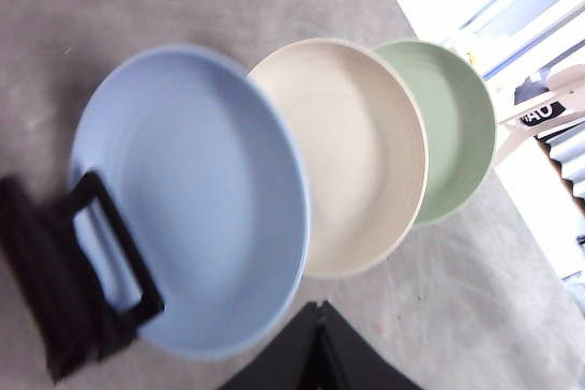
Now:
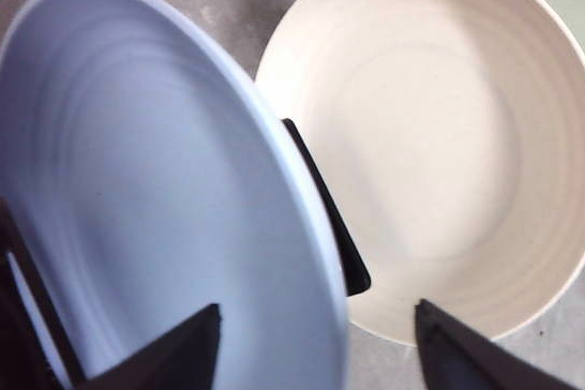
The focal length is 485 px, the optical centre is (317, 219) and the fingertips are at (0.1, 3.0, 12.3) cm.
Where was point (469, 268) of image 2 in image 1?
[364, 223]
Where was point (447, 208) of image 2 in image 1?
[349, 188]
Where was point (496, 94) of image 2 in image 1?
[373, 122]
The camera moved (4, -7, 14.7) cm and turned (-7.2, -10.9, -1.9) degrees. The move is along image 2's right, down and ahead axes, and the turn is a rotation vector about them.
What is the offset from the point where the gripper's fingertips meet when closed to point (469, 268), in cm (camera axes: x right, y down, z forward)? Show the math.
Match in image 1: (364, 223)
Lens distortion: small
With the camera's turn undone = (364, 223) rotated by (7.2, 10.9, 1.9) degrees = (462, 164)
Disparity in y = 164 - 268 = -104 px
Pixels from centre = 164 - 219 = -55 px
Depth = (focal length * move down - pixels from centre * move ahead) / disparity = (485 * (-7) - (-55) * 14.7) / (-104) = (-3395 - (-808.5)) / (-104) = -2586.5 / (-104) = 24.9 cm
Right of the camera = (x - centre x) * depth / focal length = (469 - 317) * 24.9 / 485 = 7.8 cm
Down from the camera = (y - centre y) * depth / focal length = (268 - 219) * 24.9 / 485 = 2.5 cm
From the fingertips = (right, down, depth) - fingertips = (7.8, 2.5, 24.9) - (0.1, 3.0, 12.3) = (7.7, -0.5, 12.6) cm
Between the fingers? no
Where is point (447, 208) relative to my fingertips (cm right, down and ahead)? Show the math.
Match in image 1: (349, 188)
Lens distortion: small
With the camera's turn undone = (349, 188) rotated by (7.2, 10.9, 1.9) degrees = (448, 127)
Disparity in y = 127 - 208 = -81 px
Pixels from centre = 127 - 219 = -92 px
Depth = (focal length * move down - pixels from centre * move ahead) / disparity = (485 * (-7) - (-92) * 14.7) / (-81) = (-3395 - (-1352.4)) / (-81) = -2042.6 / (-81) = 25.2 cm
Right of the camera = (x - centre x) * depth / focal length = (447 - 317) * 25.2 / 485 = 6.8 cm
Down from the camera = (y - centre y) * depth / focal length = (208 - 219) * 25.2 / 485 = -0.6 cm
From the fingertips = (right, down, depth) - fingertips = (6.8, -0.6, 25.2) - (0.1, 3.0, 12.3) = (6.7, -3.6, 12.9) cm
Between the fingers? no
